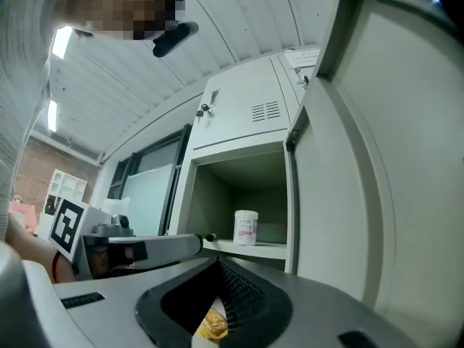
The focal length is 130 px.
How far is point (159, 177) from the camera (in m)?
1.839
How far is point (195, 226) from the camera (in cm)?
39.7
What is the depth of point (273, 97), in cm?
28.2
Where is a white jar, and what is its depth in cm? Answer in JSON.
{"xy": [245, 226], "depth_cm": 27.9}
